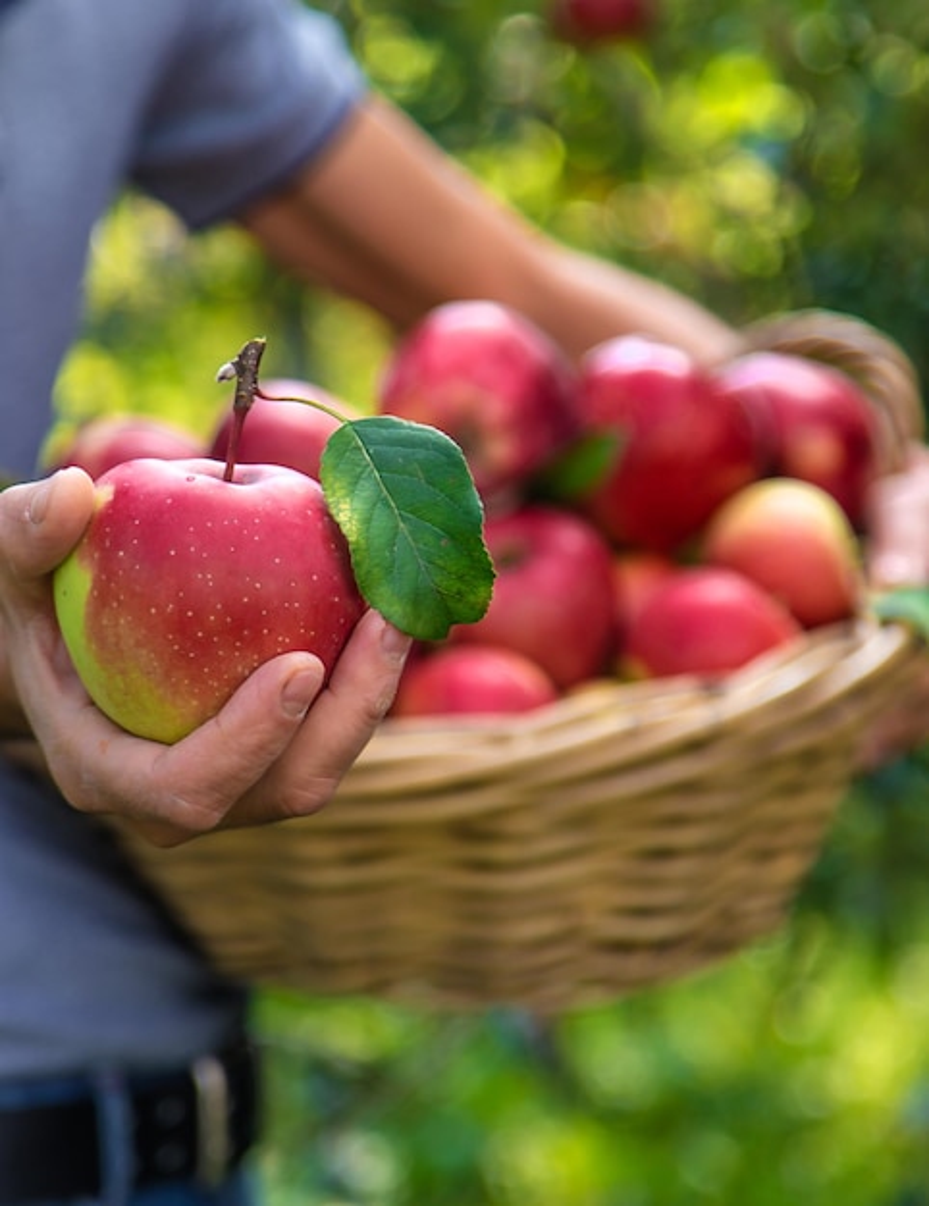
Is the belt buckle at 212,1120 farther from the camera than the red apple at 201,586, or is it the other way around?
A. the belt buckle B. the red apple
A
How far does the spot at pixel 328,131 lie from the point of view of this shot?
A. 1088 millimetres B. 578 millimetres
A
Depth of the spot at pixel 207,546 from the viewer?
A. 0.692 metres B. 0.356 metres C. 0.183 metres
A
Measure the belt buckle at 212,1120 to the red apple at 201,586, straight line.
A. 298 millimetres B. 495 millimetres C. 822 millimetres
A
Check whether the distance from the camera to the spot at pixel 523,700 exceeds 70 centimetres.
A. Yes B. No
A
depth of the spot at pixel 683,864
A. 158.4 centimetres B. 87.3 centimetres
B
